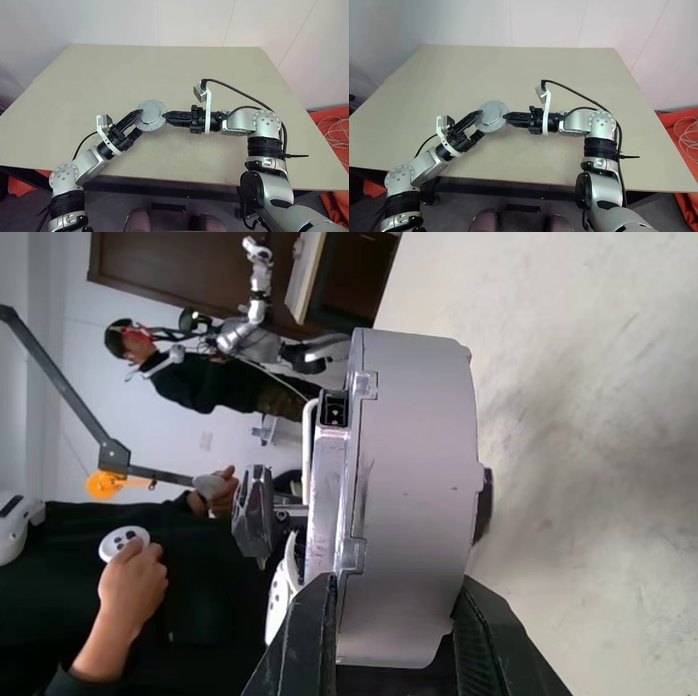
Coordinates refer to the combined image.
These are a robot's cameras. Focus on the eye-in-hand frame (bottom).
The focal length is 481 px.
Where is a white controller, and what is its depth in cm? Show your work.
Location: (122, 545)
Edges: (99, 551), (145, 530)
Apparent size = sqrt((145 - 99)**2 + (551 - 530)**2) = 51 px
Physical size ~ 7.4 cm
Depth = focal length * physical size / apparent size = 481 * 7.4 / 51 = 69.8 cm
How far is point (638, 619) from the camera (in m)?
0.19
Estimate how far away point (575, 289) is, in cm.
25.4
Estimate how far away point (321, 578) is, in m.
0.10
